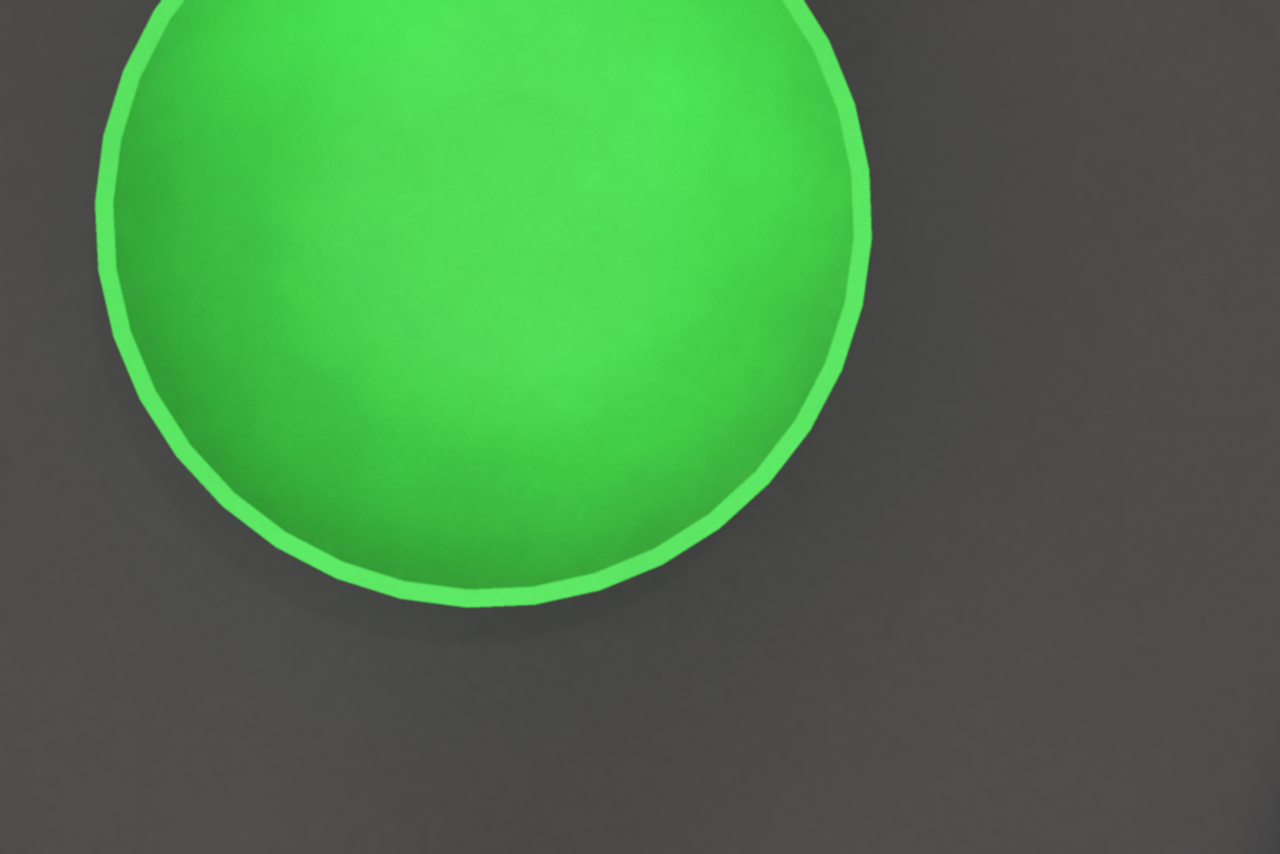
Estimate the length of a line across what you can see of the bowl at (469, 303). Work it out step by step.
Actual span ≈ 12.8 cm
Opposite edges: (106, 303), (862, 303)
Span in the image = 862 - 106 = 756 px
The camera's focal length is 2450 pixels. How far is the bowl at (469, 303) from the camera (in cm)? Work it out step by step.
Distance = focal length · actual span / span in the image = 2450 · 12.8 / 756 = 41.5 cm
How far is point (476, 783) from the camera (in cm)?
46.5
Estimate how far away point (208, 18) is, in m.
0.42
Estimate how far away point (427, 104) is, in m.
0.46
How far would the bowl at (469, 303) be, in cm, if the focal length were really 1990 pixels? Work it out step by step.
Distance = focal length · actual span / span in the image = 1990 · 12.8 / 756 = 33.7 cm
